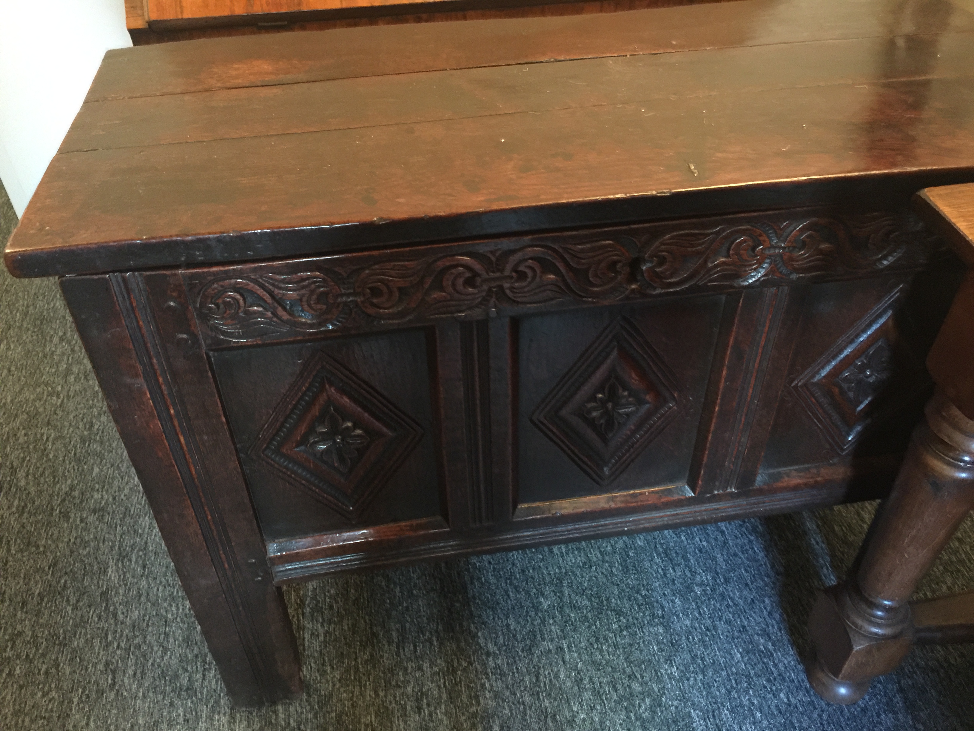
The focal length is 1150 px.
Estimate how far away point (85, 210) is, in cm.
130.5
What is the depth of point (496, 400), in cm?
151.0
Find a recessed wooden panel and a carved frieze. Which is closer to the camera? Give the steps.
Recessed wooden panel: pixel (333, 431), depth ~ 151.9 cm
Carved frieze: pixel (557, 271), depth ~ 136.9 cm
Compare the depths: 136.9 < 151.9
Answer: carved frieze
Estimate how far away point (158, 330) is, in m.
1.342
